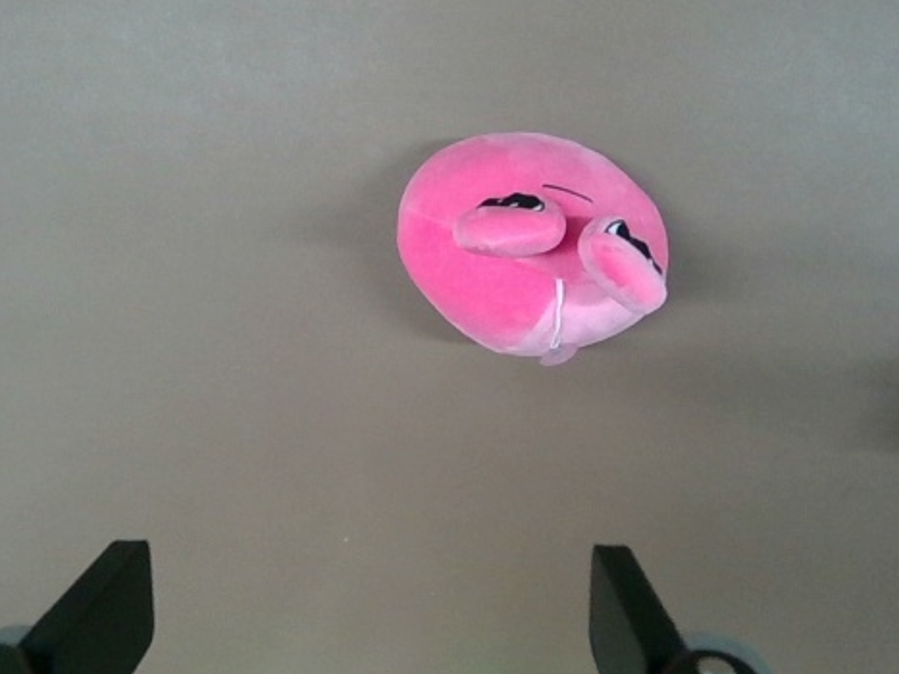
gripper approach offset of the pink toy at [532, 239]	247 millimetres.
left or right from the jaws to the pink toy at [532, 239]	Right.
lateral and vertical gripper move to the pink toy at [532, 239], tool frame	71 millimetres right, 79 millimetres up.
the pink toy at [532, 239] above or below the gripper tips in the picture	Above.
